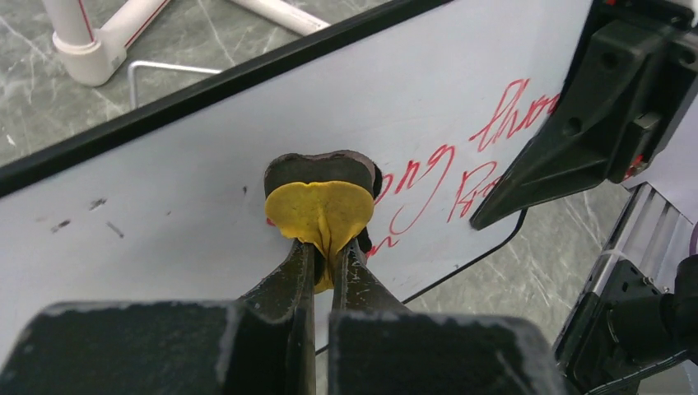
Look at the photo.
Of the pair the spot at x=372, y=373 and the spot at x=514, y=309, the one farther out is the spot at x=514, y=309.
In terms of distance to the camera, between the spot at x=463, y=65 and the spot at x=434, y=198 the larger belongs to the spot at x=434, y=198.
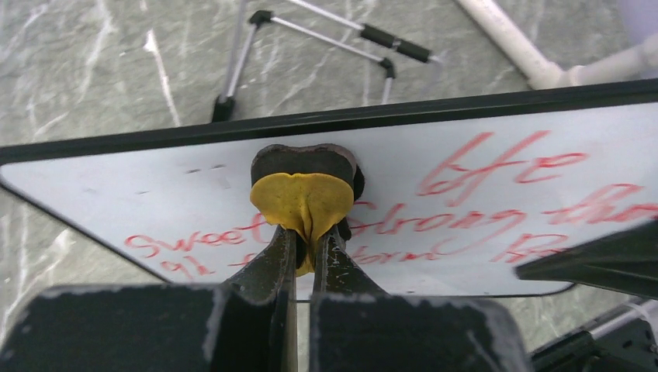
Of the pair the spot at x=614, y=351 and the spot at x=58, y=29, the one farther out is the spot at x=614, y=351.
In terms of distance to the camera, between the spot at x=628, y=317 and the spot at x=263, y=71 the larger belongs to the spot at x=628, y=317.
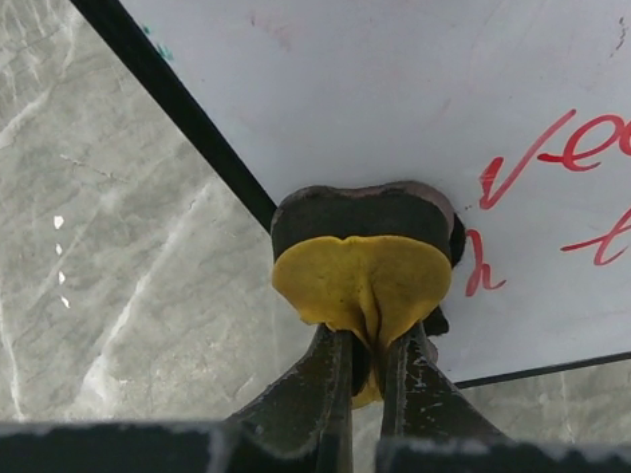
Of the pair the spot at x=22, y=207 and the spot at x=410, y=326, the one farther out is the spot at x=22, y=207.
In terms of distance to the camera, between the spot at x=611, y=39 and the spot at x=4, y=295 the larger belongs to the spot at x=4, y=295.
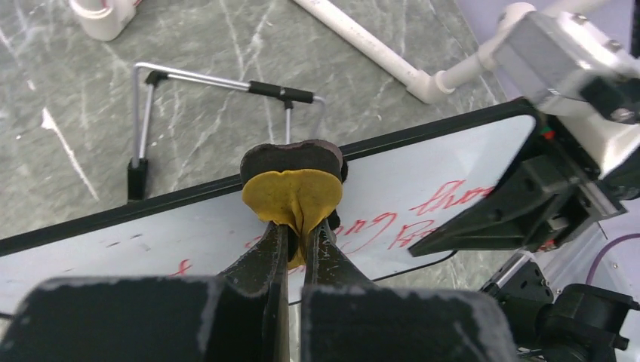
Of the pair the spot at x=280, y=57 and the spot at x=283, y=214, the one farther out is the spot at x=280, y=57.
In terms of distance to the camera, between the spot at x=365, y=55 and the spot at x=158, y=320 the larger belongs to the spot at x=365, y=55.
